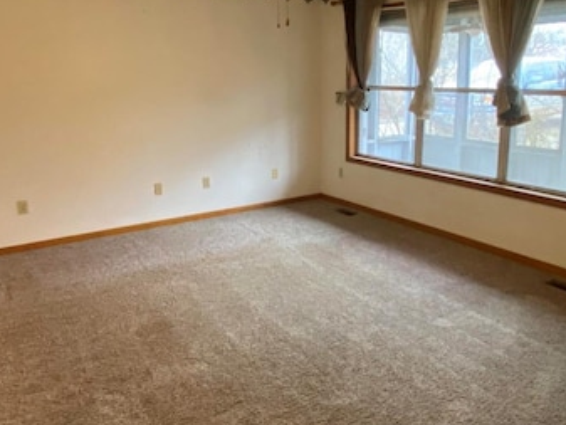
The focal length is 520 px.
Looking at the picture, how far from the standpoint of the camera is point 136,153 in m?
4.74

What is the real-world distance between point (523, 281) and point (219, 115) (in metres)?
3.10

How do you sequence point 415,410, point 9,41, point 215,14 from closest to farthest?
point 415,410 → point 9,41 → point 215,14

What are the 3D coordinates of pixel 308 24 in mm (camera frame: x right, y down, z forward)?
(277, -2014, 5343)

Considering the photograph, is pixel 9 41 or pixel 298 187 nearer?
pixel 9 41

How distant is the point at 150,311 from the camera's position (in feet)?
10.7

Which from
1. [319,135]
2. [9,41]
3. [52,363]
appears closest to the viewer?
[52,363]

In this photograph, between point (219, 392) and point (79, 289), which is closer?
point (219, 392)

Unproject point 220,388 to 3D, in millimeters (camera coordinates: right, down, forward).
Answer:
(-277, 802, 2495)

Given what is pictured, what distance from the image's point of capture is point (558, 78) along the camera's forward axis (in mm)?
3742

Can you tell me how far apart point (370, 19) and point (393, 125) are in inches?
43.0

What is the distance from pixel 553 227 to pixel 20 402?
339 cm

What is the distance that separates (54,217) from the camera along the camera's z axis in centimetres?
451

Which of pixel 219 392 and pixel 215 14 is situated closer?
pixel 219 392

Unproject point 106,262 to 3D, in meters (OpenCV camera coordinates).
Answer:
(-1.33, 0.37, 4.10)

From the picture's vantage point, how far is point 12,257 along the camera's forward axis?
4273 mm

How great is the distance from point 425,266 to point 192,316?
1.74 meters

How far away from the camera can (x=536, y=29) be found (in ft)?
12.4

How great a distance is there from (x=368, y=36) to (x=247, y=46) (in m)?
1.20

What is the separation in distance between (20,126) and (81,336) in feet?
6.75

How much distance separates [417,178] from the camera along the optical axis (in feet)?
15.3

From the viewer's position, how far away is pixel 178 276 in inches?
149

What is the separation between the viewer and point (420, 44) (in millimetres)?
4303
